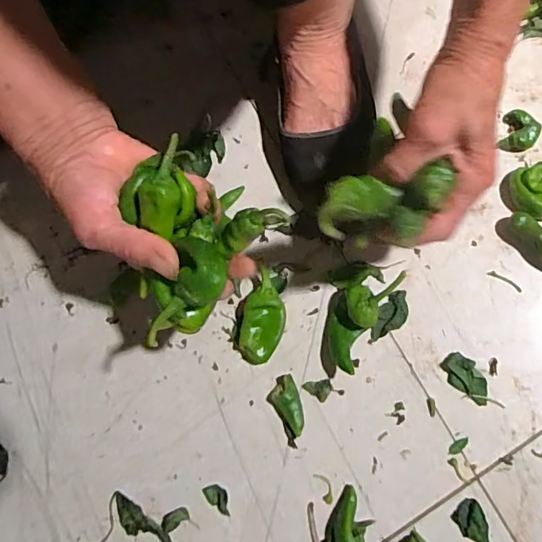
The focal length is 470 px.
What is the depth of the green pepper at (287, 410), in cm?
36.5
